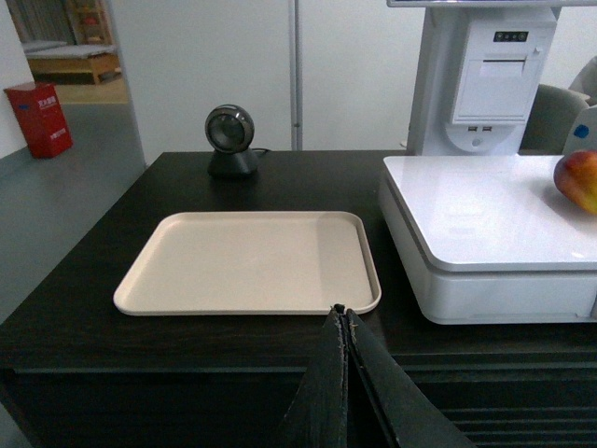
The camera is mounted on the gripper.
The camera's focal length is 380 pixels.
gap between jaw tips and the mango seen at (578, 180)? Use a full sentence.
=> The separation between the fingertips and the mango seen at (578, 180) measures 432 millimetres.
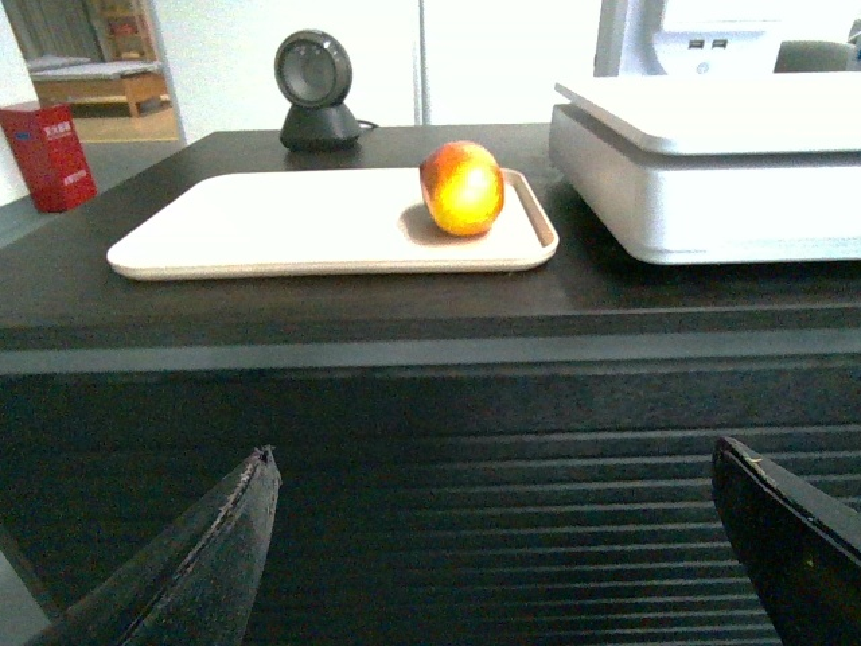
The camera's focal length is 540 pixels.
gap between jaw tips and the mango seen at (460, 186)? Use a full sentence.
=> The separation between the fingertips and the mango seen at (460, 186) measures 302 millimetres.
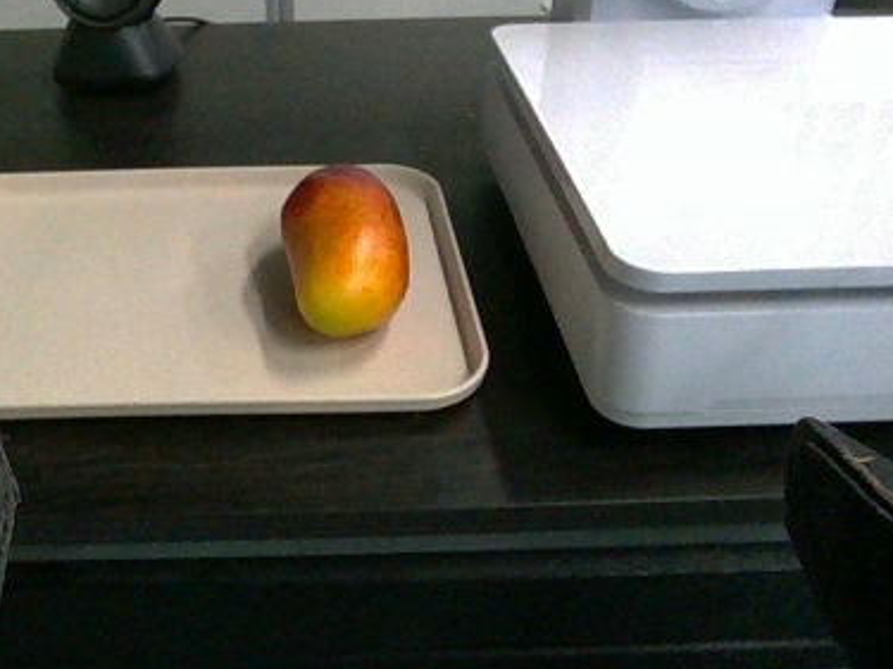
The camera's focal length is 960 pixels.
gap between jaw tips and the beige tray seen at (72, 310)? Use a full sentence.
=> The separation between the fingertips and the beige tray seen at (72, 310) measures 406 millimetres.
